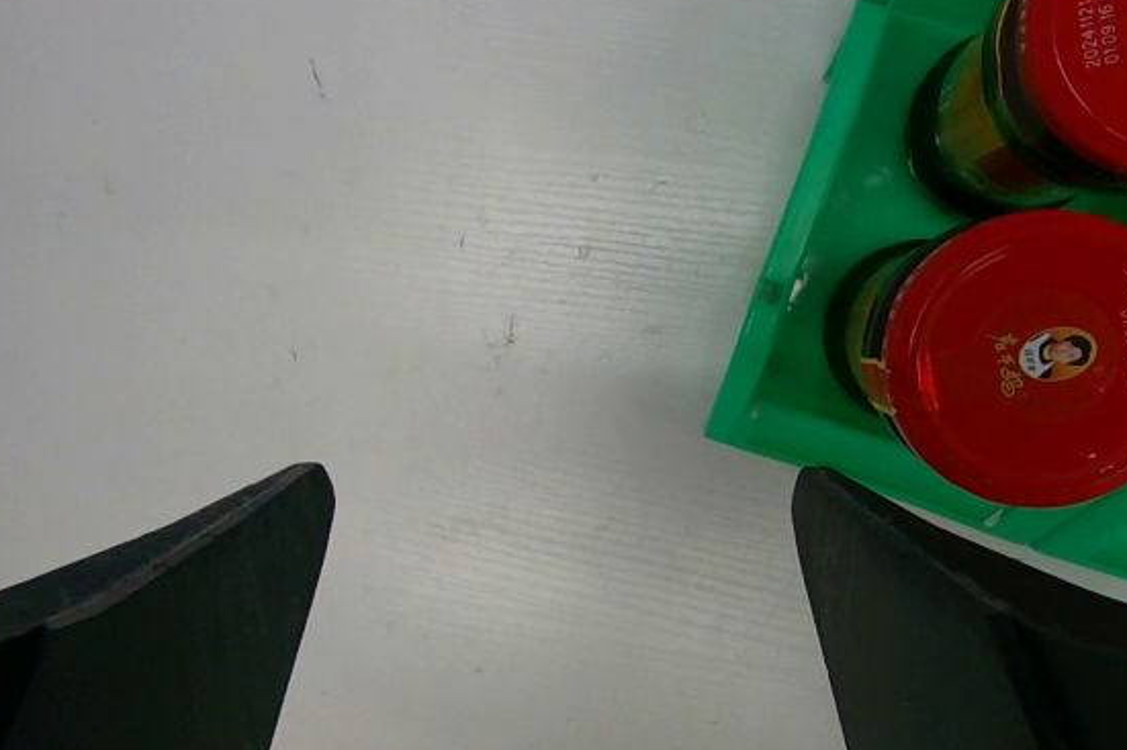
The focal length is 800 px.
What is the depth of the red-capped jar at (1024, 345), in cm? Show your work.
Actual size ≈ 6.5 cm
Opposite edges: (988, 221), (1071, 503)
Size in pixels = √((1071 − 988)² + (503 − 221)²) = 294 px
Depth = focal length × actual size ÷ size in pixels = 800 × 6.5 ÷ 294 = 17.7 cm
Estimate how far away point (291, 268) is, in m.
0.34
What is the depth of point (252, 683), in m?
0.12
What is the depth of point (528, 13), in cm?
31.4
